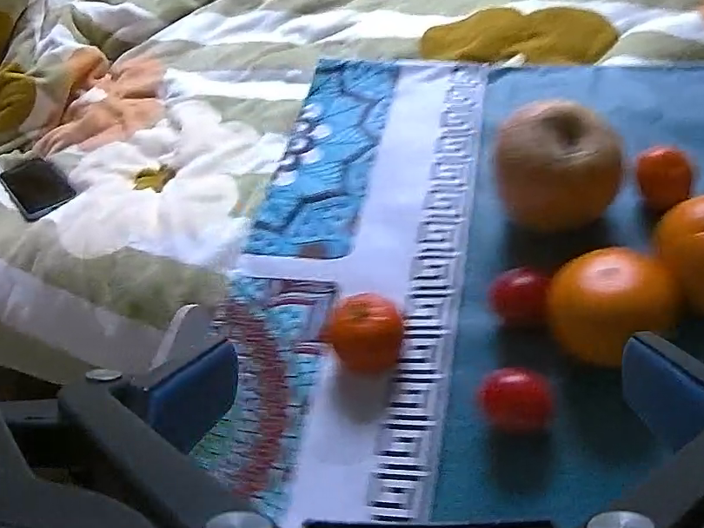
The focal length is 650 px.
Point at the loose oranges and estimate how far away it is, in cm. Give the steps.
Pixel: (615, 304)
Edges: (555, 340), (663, 265)
Span in pixels = sqrt((663 - 555)^2 + (340 - 265)^2) = 131 px
Real span: about 5.9 cm
Distance = focal length * real span / span in pixels = 650 * 5.9 / 131 = 29.3 cm
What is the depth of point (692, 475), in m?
0.071
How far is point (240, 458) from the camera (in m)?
0.279
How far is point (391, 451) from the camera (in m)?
0.277
